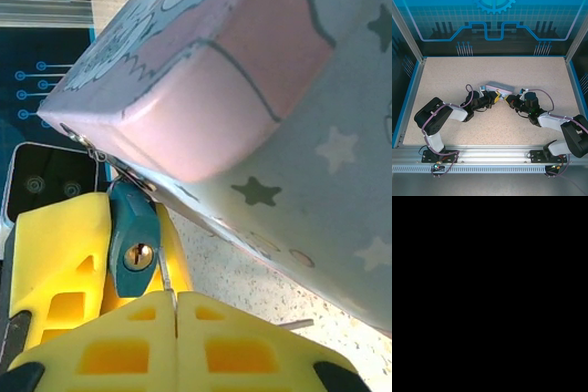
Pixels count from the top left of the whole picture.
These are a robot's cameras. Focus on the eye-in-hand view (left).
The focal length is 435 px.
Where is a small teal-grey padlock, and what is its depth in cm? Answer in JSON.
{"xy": [133, 242], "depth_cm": 11.5}
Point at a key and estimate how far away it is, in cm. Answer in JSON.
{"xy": [164, 274], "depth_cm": 12.6}
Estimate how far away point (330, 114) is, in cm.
6.1
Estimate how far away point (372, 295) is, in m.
0.075
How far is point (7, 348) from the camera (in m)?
0.121
